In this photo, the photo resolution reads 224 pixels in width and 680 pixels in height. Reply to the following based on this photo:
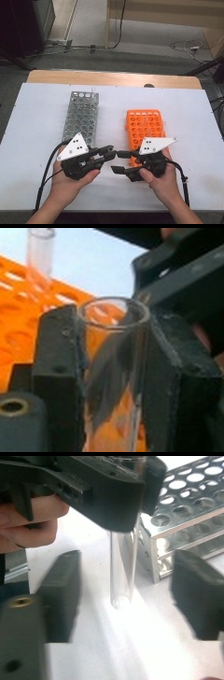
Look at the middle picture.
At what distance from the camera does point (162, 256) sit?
17.3 centimetres

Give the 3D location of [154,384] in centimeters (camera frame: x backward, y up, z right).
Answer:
(-8.9, -0.9, 0.8)

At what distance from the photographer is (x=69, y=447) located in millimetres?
82

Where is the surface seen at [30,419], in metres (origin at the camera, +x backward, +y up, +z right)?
(-0.068, -0.013, -0.013)

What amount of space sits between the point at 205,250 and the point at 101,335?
0.104 meters

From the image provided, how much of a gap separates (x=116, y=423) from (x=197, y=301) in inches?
3.14

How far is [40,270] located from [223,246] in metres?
0.118

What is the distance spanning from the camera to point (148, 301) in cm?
15.7

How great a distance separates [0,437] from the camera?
0.064 m

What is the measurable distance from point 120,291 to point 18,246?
0.128m

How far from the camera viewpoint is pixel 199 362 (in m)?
0.085

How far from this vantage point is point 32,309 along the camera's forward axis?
0.291m

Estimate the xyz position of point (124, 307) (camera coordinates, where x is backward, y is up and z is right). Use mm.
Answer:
(-94, 7, 3)

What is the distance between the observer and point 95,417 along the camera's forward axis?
91 millimetres

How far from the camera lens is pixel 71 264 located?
1.514 feet

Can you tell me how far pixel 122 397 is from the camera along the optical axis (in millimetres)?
90
